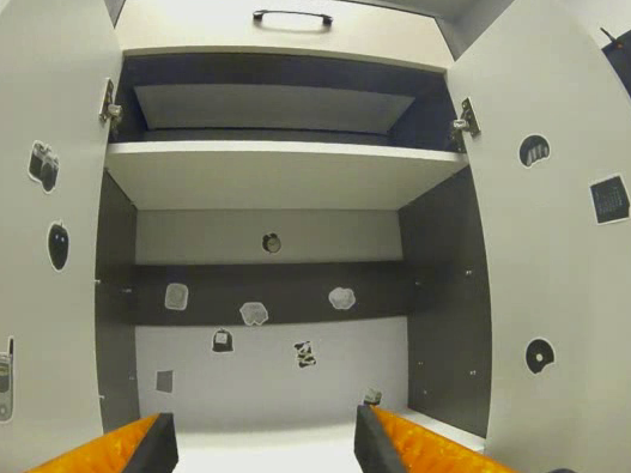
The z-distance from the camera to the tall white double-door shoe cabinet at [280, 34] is 18.3 inches.
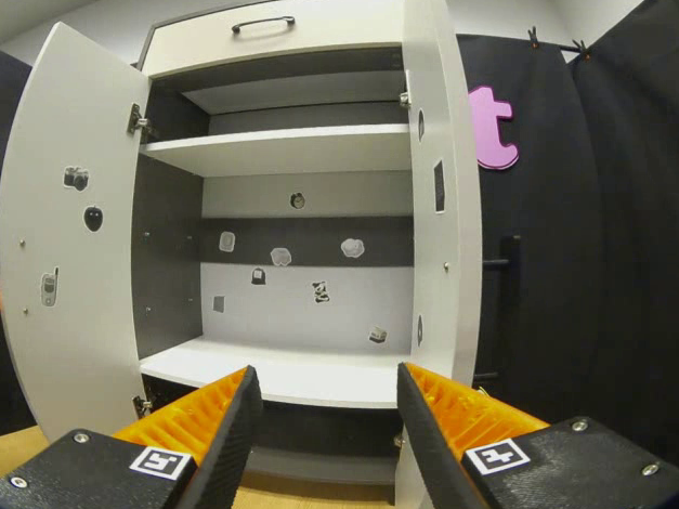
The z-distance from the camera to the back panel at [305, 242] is 32.0 inches.
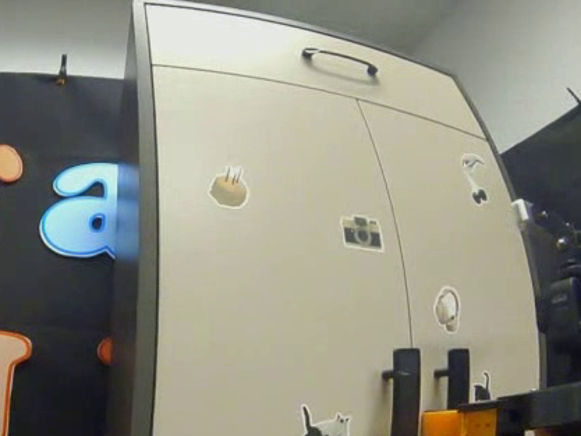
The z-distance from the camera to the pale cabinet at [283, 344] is 14.6 inches.
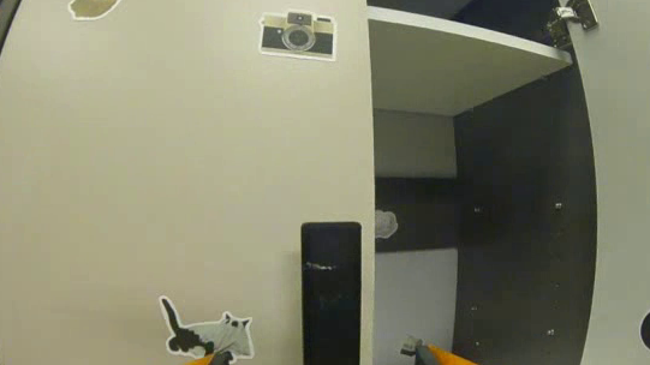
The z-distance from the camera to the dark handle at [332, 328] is 7.0 inches.
